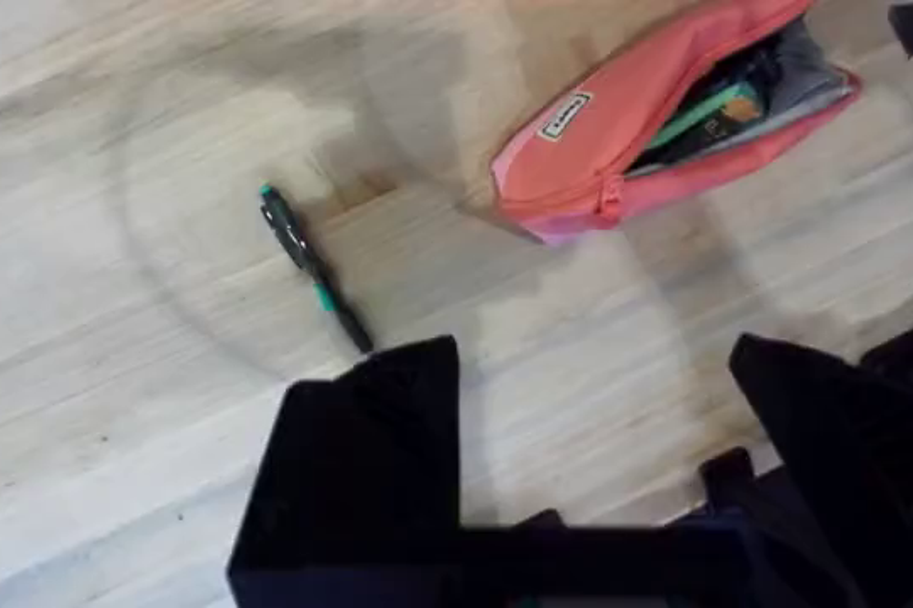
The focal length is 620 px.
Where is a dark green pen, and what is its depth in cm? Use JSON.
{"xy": [279, 213], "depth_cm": 39.8}
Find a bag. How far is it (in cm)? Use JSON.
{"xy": [584, 174], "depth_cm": 35.1}
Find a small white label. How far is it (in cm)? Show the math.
Pixel: (557, 125)
Edges: (546, 138), (585, 93)
Span in the image = √((585 − 546)² + (138 − 93)²) = 60 px
Physical span ≈ 3.6 cm
Distance = focal length × physical span / span in the image = 620 × 3.6 / 60 = 37.2 cm
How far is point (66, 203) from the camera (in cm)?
37.7
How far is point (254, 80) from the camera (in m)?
0.381
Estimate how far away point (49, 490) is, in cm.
42.1
